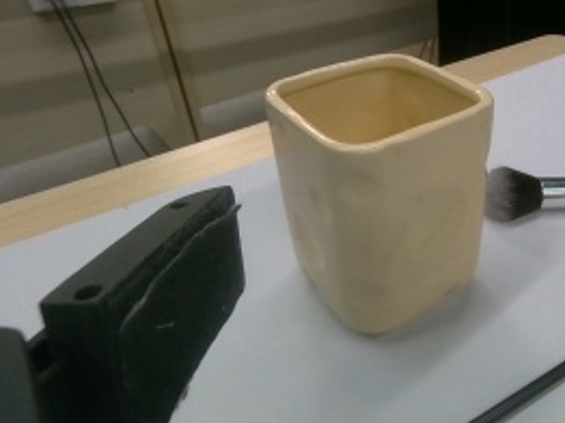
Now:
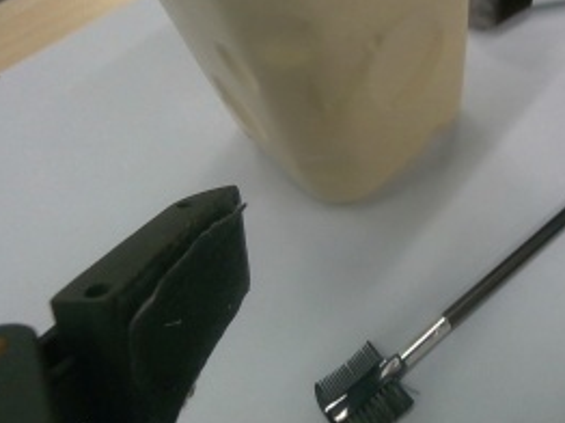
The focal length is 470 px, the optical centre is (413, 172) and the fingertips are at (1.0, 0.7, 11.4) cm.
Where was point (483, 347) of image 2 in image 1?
out of view
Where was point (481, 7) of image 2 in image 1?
[501, 203]
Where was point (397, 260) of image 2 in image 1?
[408, 390]
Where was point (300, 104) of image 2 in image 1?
[357, 235]
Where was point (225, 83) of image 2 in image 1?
[304, 220]
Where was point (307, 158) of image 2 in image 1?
[351, 284]
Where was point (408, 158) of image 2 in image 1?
[428, 307]
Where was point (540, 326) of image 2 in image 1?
out of view
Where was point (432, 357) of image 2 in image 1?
out of view
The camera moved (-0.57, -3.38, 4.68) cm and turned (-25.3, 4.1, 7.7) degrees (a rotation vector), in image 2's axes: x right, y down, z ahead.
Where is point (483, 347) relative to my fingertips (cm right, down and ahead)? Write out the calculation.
Match in image 1: out of view, so can't triangulate
Estimated depth: about 16.1 cm
Right of the camera = (x - centre x) * depth / focal length = (483 - 413) * 16.1 / 470 = 2.4 cm
Down from the camera = (y - centre y) * depth / focal length = (347 - 172) * 16.1 / 470 = 6.0 cm
Offset = (right, down, depth) - fingertips = (2.4, 6.0, 16.1) - (1.0, 0.7, 11.4) = (1.4, 5.3, 4.7) cm
If I closed now, would that point be between the fingertips? no
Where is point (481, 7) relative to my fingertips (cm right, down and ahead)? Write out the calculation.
Match in image 1: (501, 203)
Lens distortion: small
With the camera's turn undone = (501, 203) rotated by (25.3, -4.1, -7.7) degrees = (460, -23)
Parallax in y = -23 - 7 = -30 px
Pixels from centre = -23 - 172 = -195 px
Depth = (focal length * move down - pixels from centre * move ahead) / parallax = (470 * (-3.38) - (-195) * 4.68) / (-30) = (-1588.6 - (-912.6)) / (-30) = -676 / (-30) = 22.5 cm
Right of the camera = (x - centre x) * depth / focal length = (481 - 413) * 22.5 / 470 = 3.3 cm
Down from the camera = (y - centre y) * depth / focal length = (7 - 172) * 22.5 / 470 = -7.9 cm
Offset = (right, down, depth) - fingertips = (3.3, -7.9, 22.5) - (1.0, 0.7, 11.4) = (2.3, -8.6, 11.1) cm
If I closed now, would that point be between the fingertips? no
